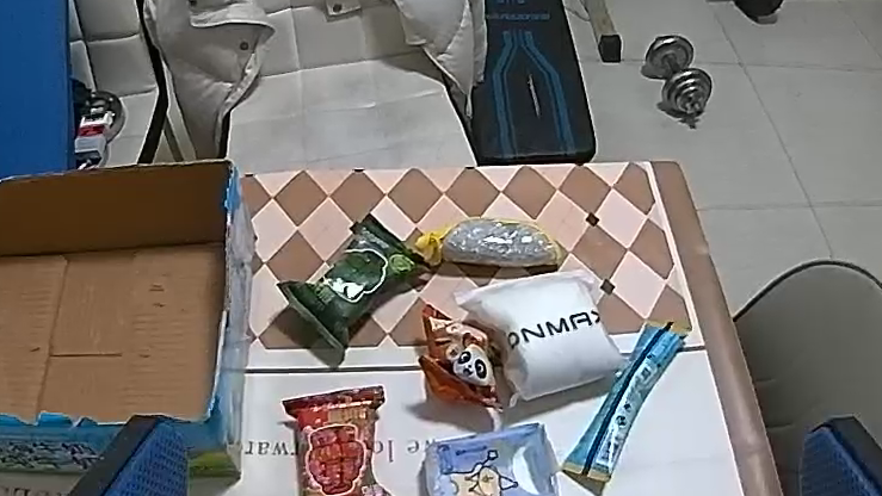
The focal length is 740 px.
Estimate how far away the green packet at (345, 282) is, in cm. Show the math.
True span ≈ 11.4 cm
Edge pixels: (308, 322), (392, 234)
Span in pixels = sqrt((392 - 308)^2 + (322 - 234)^2) = 122 px
Distance = focal length * true span / span in pixels = 740 * 11.4 / 122 = 69.1 cm
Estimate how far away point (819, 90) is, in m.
2.065
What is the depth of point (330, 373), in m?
0.630
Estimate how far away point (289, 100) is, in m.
1.299
